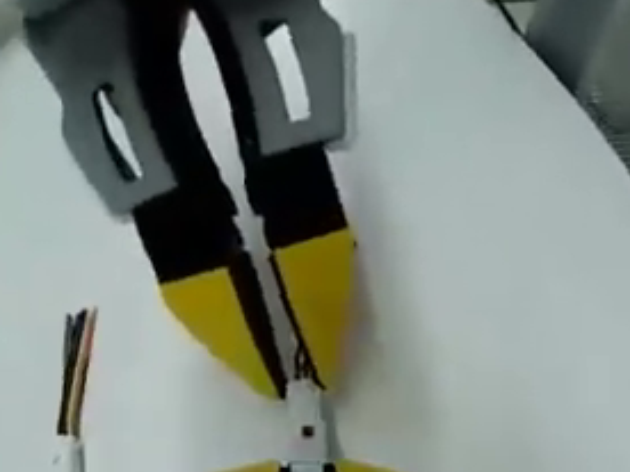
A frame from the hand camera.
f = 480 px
### what is distance of the point at column 519, row 459 to the camera
The camera sees the point at column 519, row 459 at a depth of 5.2 in.

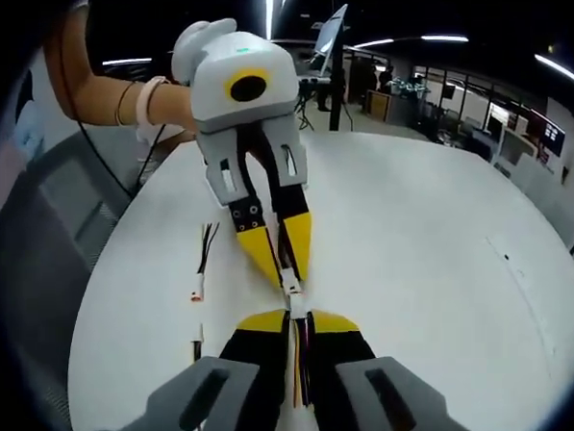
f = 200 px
### what is distance of the point at column 257, row 240 to the camera
The camera sees the point at column 257, row 240 at a depth of 5.4 in.

